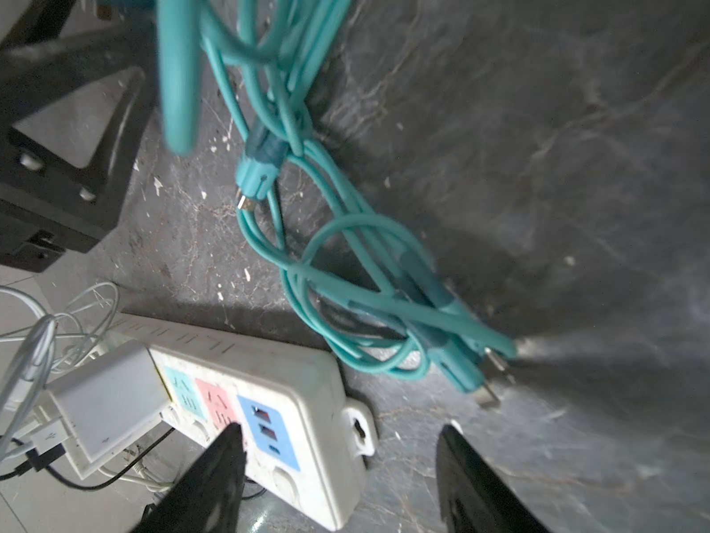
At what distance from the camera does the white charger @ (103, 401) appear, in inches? Depth: 7.0 inches.
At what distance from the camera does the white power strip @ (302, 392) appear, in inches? Depth: 4.9 inches.
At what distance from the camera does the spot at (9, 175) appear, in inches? Depth: 3.8 inches.
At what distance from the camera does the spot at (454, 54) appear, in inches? Depth: 3.0 inches.
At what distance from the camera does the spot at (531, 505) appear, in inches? Depth: 4.5 inches.
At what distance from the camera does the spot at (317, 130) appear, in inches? Depth: 4.1 inches.
